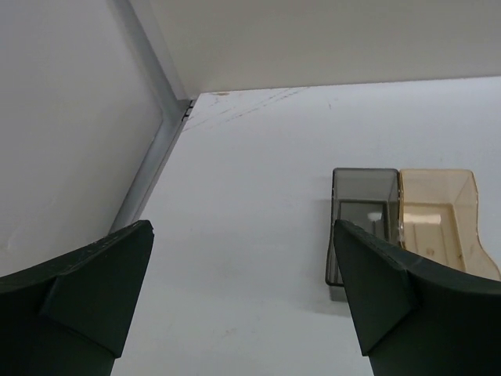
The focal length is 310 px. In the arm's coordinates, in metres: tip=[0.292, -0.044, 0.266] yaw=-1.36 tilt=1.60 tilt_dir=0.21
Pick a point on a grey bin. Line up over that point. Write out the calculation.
Grey bin: pixel (365, 193)
Where the gripper would land: (296, 353)
Offset right in the picture ≈ 0.117 m
Offset up in the picture ≈ 0.189 m
Picture right, in the arm's axes = (cos(yaw), sin(yaw)) = (cos(-1.36), sin(-1.36)) = (0.209, -0.978)
Picture up, in the arm's axes = (-sin(yaw), cos(yaw)) = (0.978, 0.209)
Move = offset right * picture right + offset up * picture up = 0.117 * (0.209, -0.978) + 0.189 * (0.978, 0.209) = (0.209, -0.075) m
New position = tip + move = (0.292, -0.044) + (0.209, -0.075) = (0.501, -0.119) m
Length of the move = sqrt(0.209^2 + (-0.075)^2) = 0.222 m
Lined up before the move (within 0.02 m)? 0.222 >= 0.02, so no
